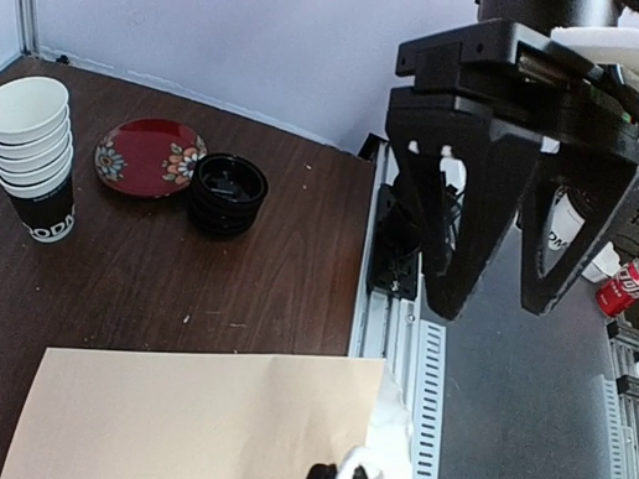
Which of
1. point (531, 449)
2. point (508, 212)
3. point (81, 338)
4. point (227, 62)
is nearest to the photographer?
point (508, 212)

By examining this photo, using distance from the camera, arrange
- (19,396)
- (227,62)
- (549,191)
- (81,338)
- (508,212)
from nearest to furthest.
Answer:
(508,212) → (549,191) → (19,396) → (81,338) → (227,62)

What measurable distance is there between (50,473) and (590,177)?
34.4 cm

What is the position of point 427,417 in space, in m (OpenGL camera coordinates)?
(0.125, -0.205, -0.440)

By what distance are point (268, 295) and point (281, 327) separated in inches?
1.68

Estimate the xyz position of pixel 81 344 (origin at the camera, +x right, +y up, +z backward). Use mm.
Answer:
(-246, -104, -372)

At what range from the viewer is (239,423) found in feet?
0.630

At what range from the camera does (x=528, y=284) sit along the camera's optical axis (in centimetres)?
17.7

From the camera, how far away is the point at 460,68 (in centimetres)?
11.4

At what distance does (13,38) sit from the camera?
1.933ft

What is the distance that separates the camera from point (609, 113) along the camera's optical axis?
0.372ft

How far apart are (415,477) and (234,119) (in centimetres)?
57.2

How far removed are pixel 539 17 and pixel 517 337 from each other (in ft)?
1.759

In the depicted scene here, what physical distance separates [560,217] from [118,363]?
732 millimetres

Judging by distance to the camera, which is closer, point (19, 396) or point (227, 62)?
point (19, 396)

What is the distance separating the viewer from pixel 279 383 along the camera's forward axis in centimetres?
19.8

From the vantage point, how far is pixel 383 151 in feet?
2.347

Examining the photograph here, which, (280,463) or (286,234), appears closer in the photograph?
(280,463)

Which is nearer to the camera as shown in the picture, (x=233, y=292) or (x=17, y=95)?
(x=17, y=95)

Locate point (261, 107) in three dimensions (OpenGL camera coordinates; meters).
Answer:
(-0.103, 0.237, -0.717)

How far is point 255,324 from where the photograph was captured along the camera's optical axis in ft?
1.479

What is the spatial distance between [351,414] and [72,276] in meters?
0.382

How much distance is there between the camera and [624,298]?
608mm
